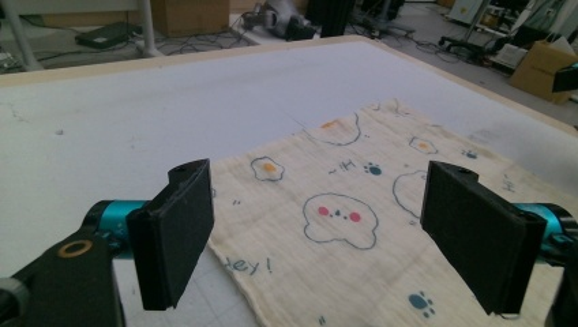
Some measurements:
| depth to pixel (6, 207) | 0.176 meters |
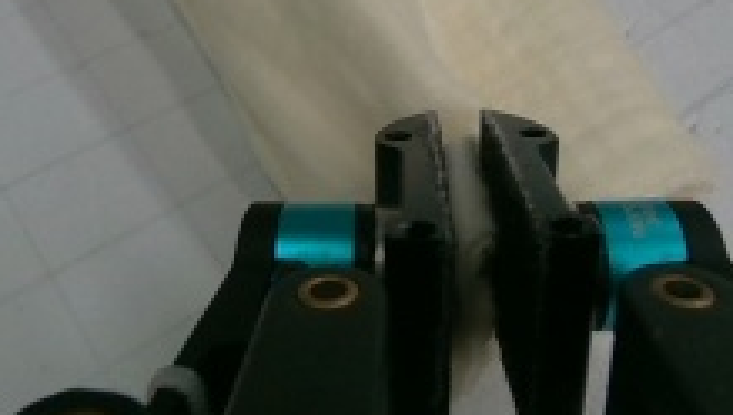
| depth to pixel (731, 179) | 0.146 meters |
